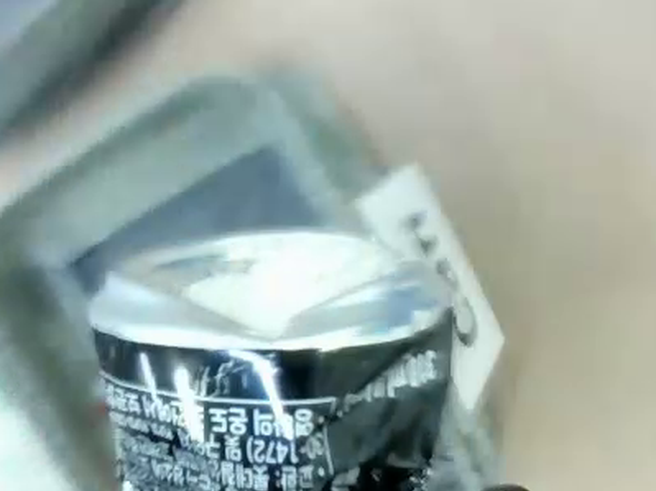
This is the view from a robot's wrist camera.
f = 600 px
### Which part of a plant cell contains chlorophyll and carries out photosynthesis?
The chloroplast contains chlorophyll and carries out photosynthesis.

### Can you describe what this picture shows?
A black and silver can with upside-down Korean text is seen close up, in front of a blurry grey-green object and a white label on a beige surface.

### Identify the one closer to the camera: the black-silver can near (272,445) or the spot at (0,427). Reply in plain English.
Between the black-silver can near (272,445) and the spot at (0,427), the one closer to the camera is the black-silver can near (272,445).

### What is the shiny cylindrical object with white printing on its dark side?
A metal can

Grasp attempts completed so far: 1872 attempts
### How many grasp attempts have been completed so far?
So far, 1872 grasp attempts have been completed.

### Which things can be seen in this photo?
A black and silver can, a white label with dark lettering, and a blurry grey-green object with a dark bluish panel are in view, on a beige surface.

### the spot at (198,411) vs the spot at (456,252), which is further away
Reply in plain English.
Between the spot at (198,411) and the spot at (456,252), the object deeper in the scene is the spot at (456,252).

